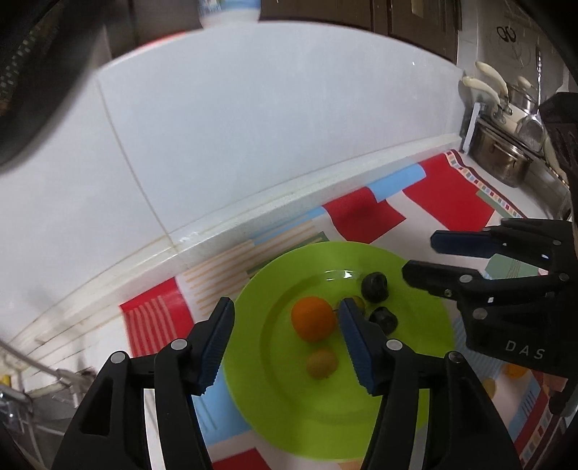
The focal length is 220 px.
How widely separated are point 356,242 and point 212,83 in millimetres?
214

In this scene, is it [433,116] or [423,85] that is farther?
[433,116]

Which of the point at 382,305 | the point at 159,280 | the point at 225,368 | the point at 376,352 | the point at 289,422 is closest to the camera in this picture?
the point at 376,352

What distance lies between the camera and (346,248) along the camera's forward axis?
23.6 cm

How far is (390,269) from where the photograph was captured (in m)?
0.217

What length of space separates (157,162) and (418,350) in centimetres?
29.2

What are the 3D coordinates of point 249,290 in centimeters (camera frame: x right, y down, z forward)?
(-3.6, 4.4, 21.1)

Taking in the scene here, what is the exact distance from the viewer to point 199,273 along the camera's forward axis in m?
0.233

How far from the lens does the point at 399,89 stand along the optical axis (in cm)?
23.6

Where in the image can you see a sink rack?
(21, 395)

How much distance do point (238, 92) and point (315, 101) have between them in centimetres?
8.7

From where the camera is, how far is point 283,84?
170mm

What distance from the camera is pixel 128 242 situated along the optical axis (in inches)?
7.51

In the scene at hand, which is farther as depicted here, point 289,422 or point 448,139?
point 448,139

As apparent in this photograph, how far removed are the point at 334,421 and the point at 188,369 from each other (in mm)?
140

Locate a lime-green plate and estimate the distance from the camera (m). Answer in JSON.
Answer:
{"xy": [289, 405], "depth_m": 0.148}

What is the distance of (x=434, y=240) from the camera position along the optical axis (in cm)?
14.1

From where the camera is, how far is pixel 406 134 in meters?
0.314

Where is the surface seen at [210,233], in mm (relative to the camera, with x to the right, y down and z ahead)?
(-84, -14, 236)
